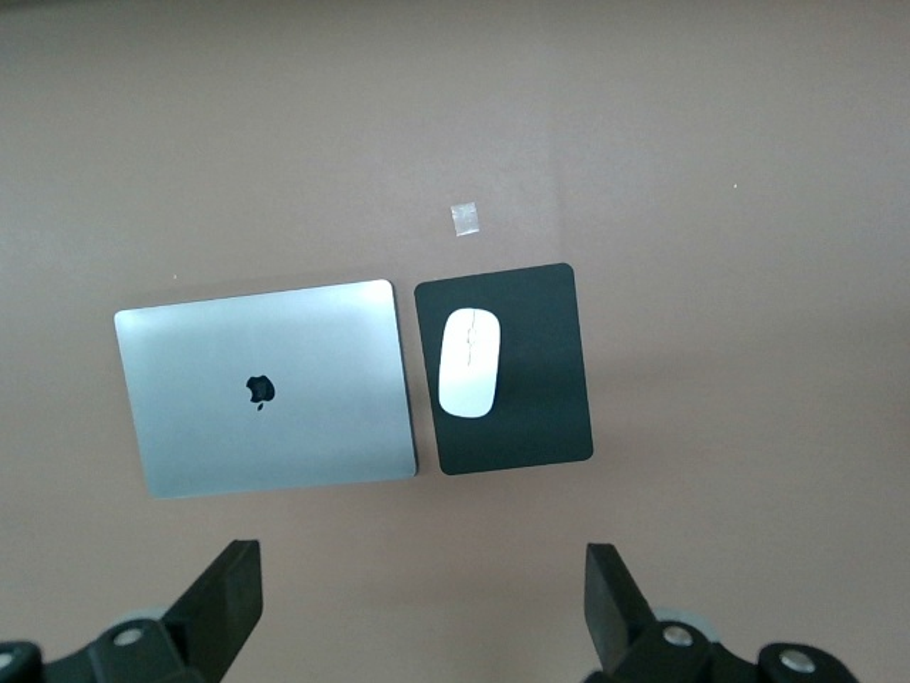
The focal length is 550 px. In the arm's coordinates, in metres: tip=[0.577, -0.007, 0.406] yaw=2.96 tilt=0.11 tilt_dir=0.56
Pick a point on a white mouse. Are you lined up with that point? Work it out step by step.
White mouse: pixel (469, 362)
Going straight down, the gripper lands at: (481, 345)
Error right in the picture ≈ -0.012 m
Error up in the picture ≈ -0.016 m
Picture right, in the arm's axes = (cos(yaw), sin(yaw)) = (cos(2.96), sin(2.96)) = (-0.984, 0.181)
Picture up, in the arm's axes = (-sin(yaw), cos(yaw)) = (-0.181, -0.984)
Move = error right × picture right + error up × picture up = -0.012 × (-0.984, 0.181) + (-0.016) × (-0.181, -0.984) = (0.015, 0.014) m
Goal = tip + move = (0.577, -0.007) + (0.015, 0.014) = (0.592, 0.007) m
Length of the move = √(0.015² + 0.014²) = 0.021 m
Lined up (within 0.02 m)? 0.021 ≥ 0.02, so no
